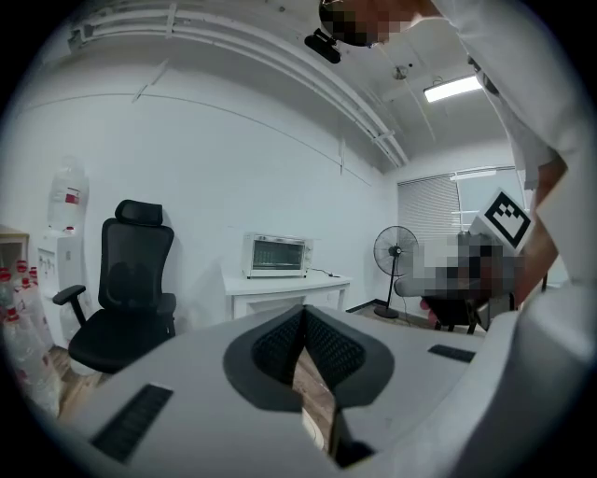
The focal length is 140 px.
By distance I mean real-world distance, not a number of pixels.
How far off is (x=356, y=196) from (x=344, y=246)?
2.546 feet

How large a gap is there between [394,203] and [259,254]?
257.7cm

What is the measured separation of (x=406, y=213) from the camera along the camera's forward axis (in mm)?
2133

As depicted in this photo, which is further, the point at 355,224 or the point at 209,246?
the point at 355,224

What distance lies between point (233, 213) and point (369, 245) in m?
2.036

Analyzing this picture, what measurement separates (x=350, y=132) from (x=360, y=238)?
176.9 centimetres

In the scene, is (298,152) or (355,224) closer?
(298,152)

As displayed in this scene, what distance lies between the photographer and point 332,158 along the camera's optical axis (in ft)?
5.512

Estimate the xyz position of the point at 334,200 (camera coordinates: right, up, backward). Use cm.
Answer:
(40.3, 46.5, -168.6)

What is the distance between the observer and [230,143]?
3.259ft

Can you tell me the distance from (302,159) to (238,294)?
1425mm

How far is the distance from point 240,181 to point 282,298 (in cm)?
95.6

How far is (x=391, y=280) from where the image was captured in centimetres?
194.3

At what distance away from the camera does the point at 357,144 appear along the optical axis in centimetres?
204.5

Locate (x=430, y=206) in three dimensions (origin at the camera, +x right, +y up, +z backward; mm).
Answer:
(2114, 510, -1812)

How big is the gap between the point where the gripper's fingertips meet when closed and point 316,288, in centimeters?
73.8

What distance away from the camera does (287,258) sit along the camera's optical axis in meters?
0.835

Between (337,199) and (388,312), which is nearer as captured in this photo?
(337,199)

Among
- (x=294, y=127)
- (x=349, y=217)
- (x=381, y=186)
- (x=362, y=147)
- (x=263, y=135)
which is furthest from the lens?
(x=381, y=186)

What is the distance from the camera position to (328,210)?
1.627m

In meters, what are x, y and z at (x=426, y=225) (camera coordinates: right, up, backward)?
(2.044, 0.201, -1.857)

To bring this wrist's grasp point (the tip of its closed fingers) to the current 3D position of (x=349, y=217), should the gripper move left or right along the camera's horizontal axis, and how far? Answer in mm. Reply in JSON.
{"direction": "right", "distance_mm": 640}

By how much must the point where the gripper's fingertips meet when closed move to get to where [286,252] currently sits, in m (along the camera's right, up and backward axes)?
(-0.097, -0.035, -0.718)

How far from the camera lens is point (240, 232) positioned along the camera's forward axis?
1081 mm

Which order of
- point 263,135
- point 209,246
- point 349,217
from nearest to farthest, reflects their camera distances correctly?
point 209,246 → point 263,135 → point 349,217

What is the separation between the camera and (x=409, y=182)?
2.103 meters

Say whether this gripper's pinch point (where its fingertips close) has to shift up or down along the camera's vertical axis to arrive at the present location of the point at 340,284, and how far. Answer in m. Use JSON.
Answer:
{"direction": "down", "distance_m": 0.263}
